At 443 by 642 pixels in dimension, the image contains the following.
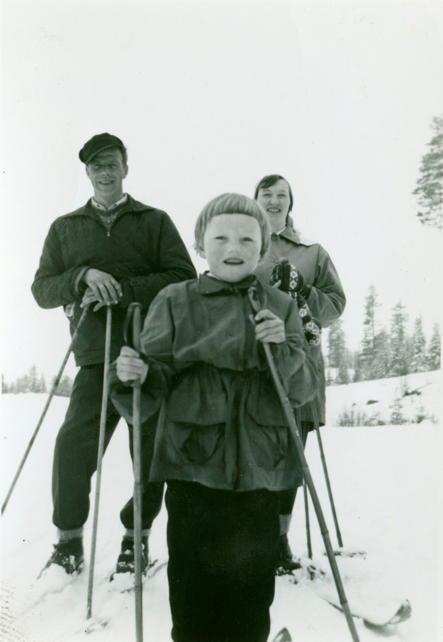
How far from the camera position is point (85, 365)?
2.17 m

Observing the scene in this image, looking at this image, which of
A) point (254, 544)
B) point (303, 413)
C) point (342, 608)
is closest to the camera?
point (254, 544)

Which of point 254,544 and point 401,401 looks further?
point 401,401

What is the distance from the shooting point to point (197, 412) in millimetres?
1561

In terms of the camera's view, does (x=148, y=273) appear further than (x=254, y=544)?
Yes

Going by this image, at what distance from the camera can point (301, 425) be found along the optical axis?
7.55ft

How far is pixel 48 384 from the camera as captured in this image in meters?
2.32

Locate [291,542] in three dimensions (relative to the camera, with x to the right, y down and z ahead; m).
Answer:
(0.33, 1.03, 2.41)

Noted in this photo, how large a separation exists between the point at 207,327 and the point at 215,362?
12 centimetres

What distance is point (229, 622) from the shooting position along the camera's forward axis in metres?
1.55

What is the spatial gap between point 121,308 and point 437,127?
5.60ft

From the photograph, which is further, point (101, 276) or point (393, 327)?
point (393, 327)

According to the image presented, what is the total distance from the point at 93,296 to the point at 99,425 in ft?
1.75

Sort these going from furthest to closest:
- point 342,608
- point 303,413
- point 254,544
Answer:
point 303,413 > point 342,608 > point 254,544

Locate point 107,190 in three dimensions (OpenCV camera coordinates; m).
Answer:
(-0.49, -0.56, 2.22)

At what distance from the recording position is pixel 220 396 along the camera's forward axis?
1.57 meters

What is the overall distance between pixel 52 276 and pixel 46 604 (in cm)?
136

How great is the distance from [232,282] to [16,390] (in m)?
1.23

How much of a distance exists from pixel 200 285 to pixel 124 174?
87 cm

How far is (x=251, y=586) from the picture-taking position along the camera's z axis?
1.55m

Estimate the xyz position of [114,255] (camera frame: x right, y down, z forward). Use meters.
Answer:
(-0.45, -0.27, 2.14)

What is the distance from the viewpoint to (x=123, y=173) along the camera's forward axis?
2258 mm

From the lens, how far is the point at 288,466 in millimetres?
1628
